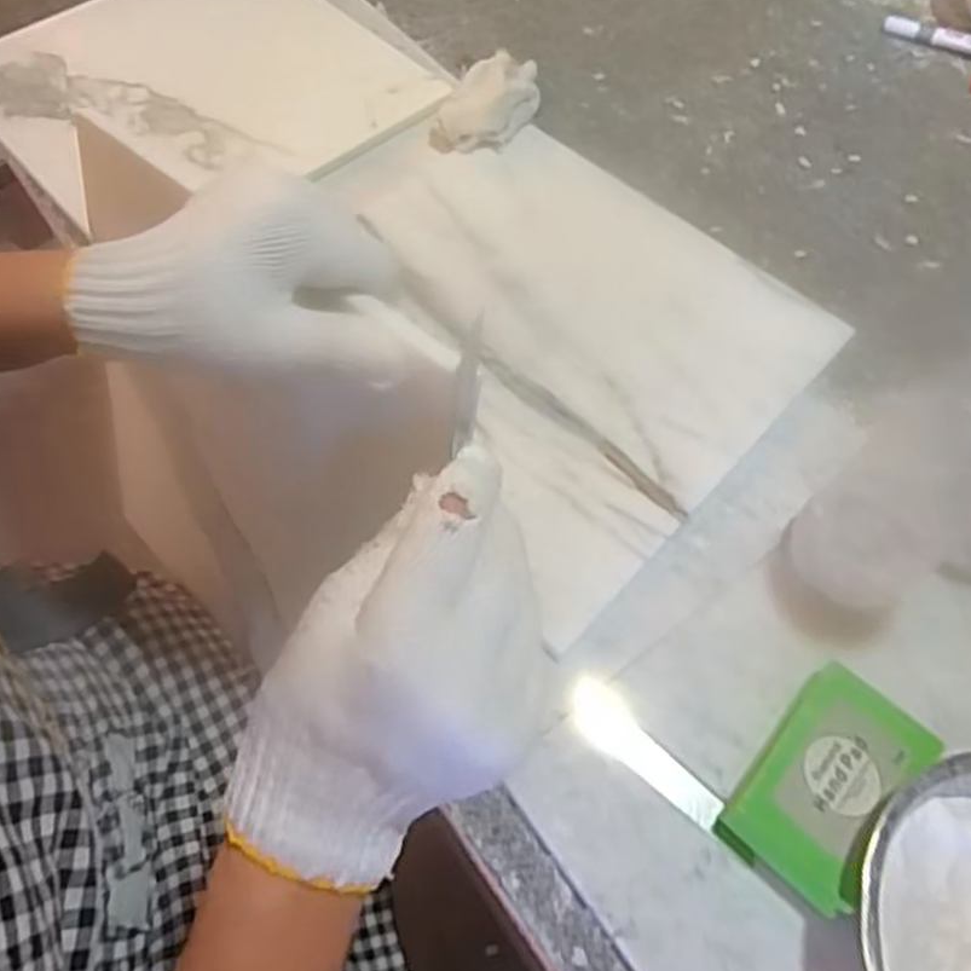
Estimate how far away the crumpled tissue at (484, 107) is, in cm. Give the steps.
Edge pixels: (528, 60), (457, 152)
Physical size: about 9.1 cm
Apparent size = sqrt((528 - 457)^2 + (152 - 60)^2) = 116 px
Focal length: about 880 px
Depth = focal length * physical size / apparent size = 880 * 9.1 / 116 = 69.0 cm
